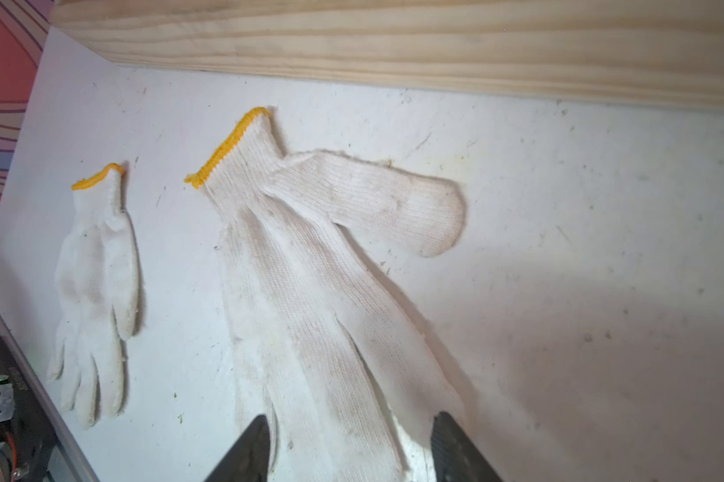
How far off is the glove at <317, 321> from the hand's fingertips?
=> Approx. 7.2cm
